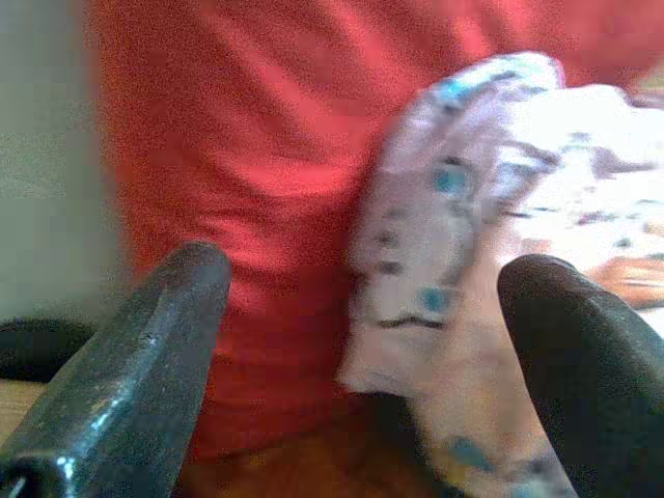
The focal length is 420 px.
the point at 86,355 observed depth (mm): 61
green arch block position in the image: Not found.
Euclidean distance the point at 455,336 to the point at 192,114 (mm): 307
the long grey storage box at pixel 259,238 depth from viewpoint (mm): No long grey storage box in view.
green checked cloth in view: No.
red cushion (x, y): 258,156
